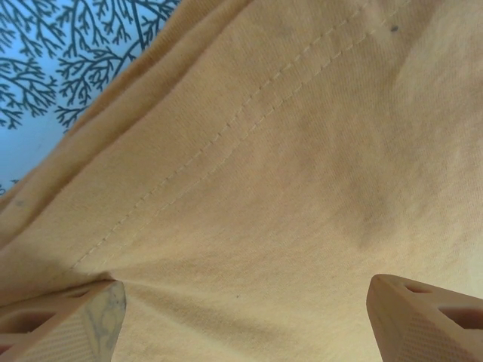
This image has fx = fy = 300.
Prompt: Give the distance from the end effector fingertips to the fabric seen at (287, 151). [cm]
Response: about 4.6 centimetres

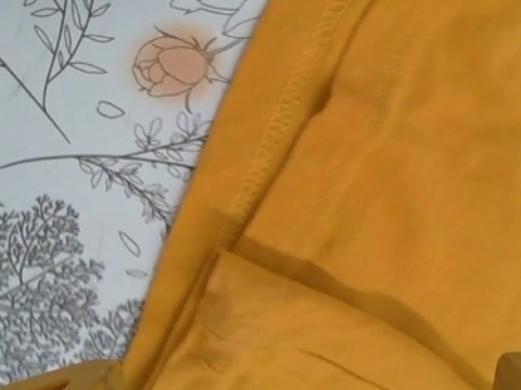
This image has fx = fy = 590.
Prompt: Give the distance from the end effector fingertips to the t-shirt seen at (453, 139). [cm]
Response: about 11.6 centimetres

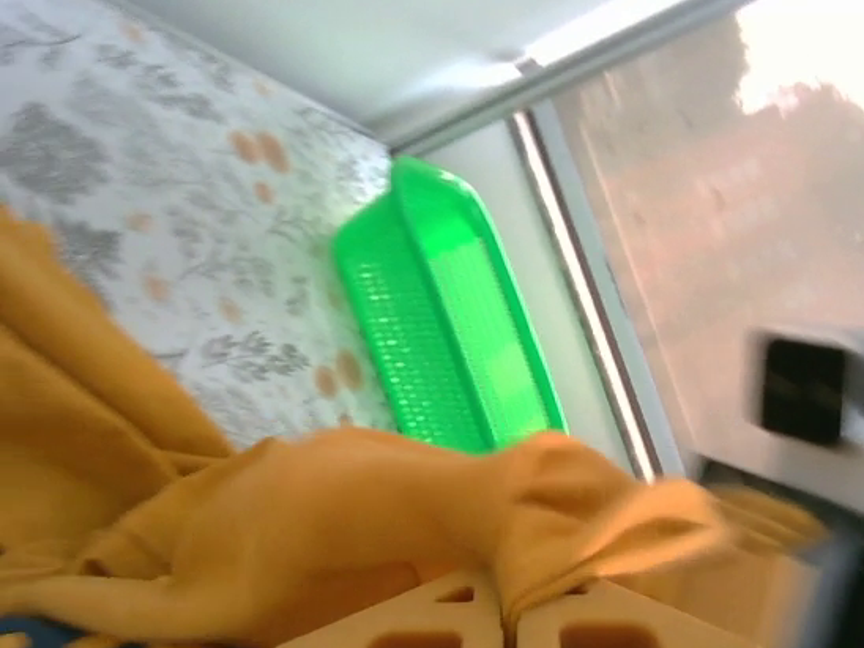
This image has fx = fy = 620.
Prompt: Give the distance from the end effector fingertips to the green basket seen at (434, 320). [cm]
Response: about 44.1 centimetres

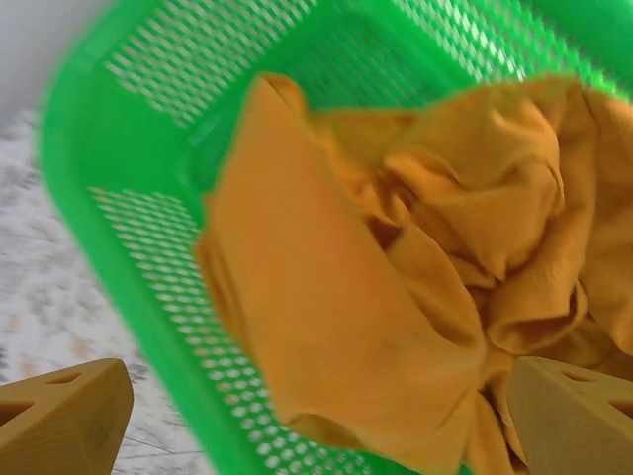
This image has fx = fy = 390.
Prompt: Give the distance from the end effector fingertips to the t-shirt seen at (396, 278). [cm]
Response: about 6.6 centimetres

